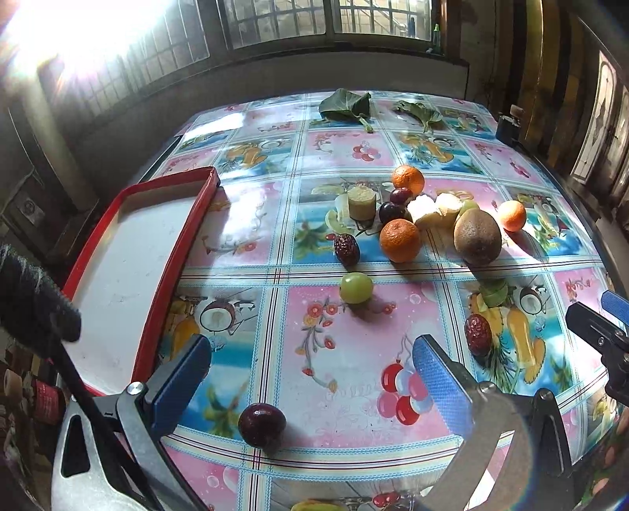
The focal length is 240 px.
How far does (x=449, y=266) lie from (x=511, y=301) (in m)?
0.072

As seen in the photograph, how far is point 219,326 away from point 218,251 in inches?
3.24

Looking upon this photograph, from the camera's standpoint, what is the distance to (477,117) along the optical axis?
395 mm

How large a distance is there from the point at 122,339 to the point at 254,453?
168 mm

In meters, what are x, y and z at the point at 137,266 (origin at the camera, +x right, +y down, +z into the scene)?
(-0.207, 0.000, 0.233)

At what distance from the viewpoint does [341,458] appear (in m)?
0.118

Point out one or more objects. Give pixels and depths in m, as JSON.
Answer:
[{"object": "green grape", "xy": [356, 288], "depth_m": 0.173}, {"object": "dark glossy plum", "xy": [262, 425], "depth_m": 0.119}, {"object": "red-rimmed tray", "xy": [189, 232], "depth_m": 0.225}, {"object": "red tray", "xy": [173, 252], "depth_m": 0.199}, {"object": "bench", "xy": [334, 377], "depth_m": 0.153}, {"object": "brown kiwi", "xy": [477, 236], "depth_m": 0.167}]

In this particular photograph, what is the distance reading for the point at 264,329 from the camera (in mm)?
180

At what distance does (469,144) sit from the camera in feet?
1.083

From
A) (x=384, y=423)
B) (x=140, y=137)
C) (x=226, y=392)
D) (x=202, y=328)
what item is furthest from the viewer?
(x=140, y=137)

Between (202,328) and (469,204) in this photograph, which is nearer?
(202,328)

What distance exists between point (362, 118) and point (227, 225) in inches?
12.42

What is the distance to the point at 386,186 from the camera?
26.4cm

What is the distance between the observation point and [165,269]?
186mm

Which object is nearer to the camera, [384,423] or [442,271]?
[384,423]

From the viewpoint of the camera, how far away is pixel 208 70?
34.99 inches

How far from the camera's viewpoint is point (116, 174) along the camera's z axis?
49.28 inches

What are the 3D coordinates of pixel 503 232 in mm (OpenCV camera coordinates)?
(217, -38, 210)
